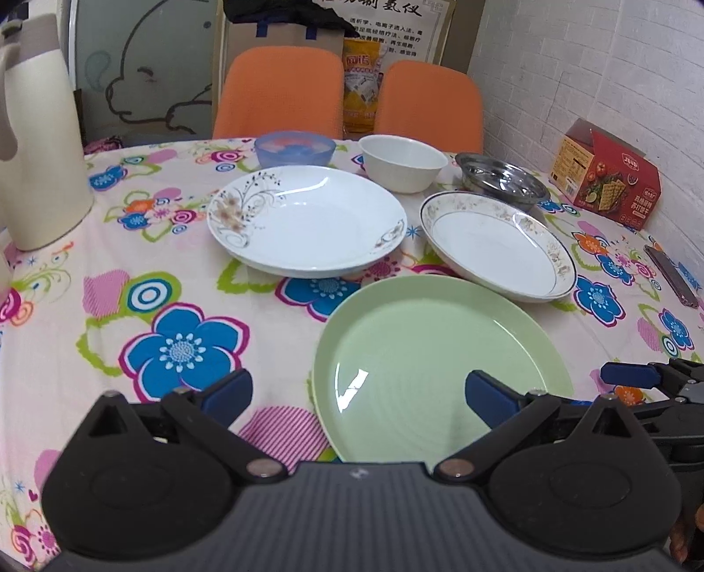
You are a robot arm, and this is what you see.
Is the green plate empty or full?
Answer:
The green plate is empty.
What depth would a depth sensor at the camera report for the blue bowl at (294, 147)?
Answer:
40.8 centimetres.
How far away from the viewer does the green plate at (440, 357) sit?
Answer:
22.7 centimetres.
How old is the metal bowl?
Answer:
Can't tell from the photo.
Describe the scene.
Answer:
A table with a colorful floral cloth holds several plates and bowls, with a red and brown box to the right and a pale jug at the left. Two orange chairs stand behind the table, next to a white brick wall. Dark gripper parts with blue pads are visible in the foreground.
